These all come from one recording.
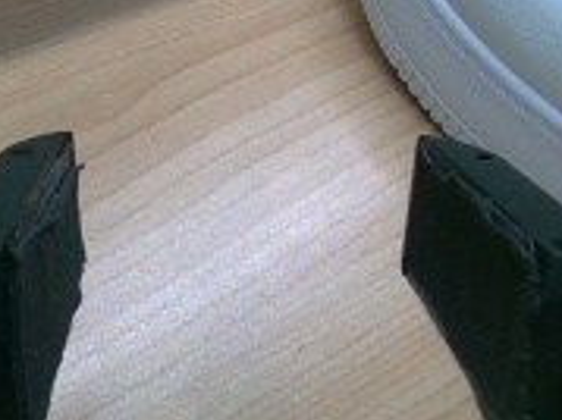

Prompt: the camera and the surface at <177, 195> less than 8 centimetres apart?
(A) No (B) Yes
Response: A

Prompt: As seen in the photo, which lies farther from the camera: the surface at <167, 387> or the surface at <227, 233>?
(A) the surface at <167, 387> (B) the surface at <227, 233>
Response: B

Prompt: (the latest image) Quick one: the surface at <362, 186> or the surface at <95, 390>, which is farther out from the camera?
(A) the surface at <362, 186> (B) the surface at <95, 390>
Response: A

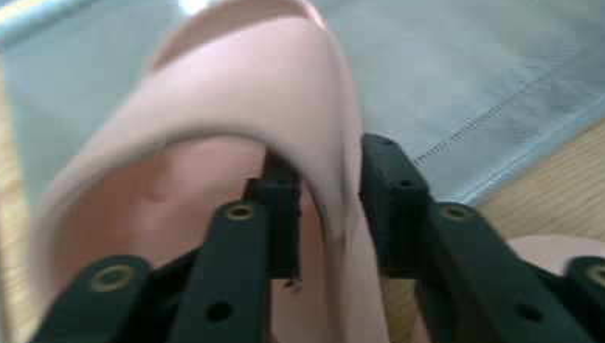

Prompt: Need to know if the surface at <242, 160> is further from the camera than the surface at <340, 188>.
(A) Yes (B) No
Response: A

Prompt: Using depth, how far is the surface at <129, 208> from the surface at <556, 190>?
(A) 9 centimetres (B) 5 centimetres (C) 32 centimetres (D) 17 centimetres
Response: D

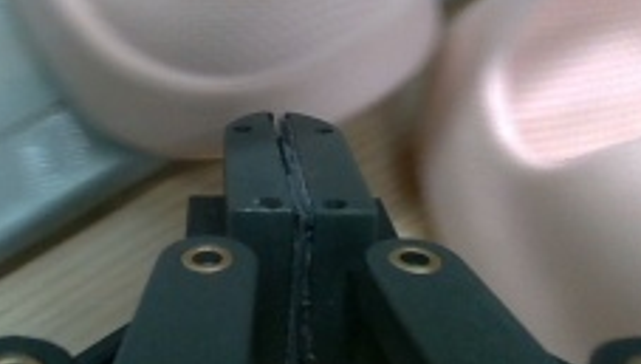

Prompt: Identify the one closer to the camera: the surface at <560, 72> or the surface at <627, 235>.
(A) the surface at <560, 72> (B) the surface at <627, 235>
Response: B

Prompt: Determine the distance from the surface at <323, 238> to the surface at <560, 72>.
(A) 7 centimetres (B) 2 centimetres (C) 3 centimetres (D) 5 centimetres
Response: A

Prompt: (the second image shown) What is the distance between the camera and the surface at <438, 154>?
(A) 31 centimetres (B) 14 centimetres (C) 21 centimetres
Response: B

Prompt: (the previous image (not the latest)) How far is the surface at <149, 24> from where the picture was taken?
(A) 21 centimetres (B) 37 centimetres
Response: A

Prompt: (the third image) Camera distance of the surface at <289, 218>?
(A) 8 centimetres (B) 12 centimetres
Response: A

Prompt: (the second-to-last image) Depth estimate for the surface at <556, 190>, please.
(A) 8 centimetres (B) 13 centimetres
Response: B

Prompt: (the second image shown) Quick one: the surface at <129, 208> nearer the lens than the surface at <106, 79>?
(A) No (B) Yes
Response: B

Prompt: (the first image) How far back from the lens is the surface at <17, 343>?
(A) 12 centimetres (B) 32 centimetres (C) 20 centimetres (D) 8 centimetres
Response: D

